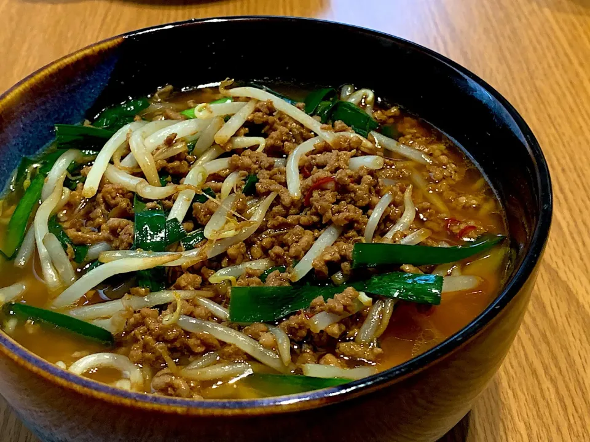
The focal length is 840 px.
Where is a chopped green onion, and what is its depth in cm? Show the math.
Location: (305, 296)
Edge pixels: (229, 305), (441, 283)
Size in pixels = sqrt((441 - 229)^2 + (305 - 283)^2) = 213 px
Actual size ≈ 5.8 cm
Distance = focal length * actual size / size in pixels = 840 * 5.8 / 213 = 22.9 cm
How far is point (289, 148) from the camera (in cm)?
27.6
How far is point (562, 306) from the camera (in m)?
0.26
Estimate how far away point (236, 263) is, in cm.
24.4
